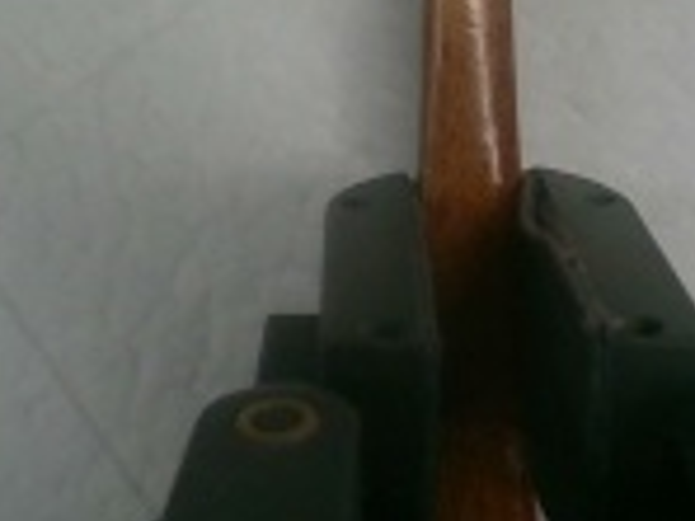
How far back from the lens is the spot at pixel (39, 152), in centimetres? around 11.5 centimetres
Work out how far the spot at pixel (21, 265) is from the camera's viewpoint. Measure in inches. around 4.6 inches
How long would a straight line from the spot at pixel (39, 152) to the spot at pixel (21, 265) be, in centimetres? around 1.3 centimetres
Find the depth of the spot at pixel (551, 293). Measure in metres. around 0.080 metres
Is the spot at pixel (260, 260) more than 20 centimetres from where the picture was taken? no
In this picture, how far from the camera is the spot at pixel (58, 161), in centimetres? around 11.5 centimetres
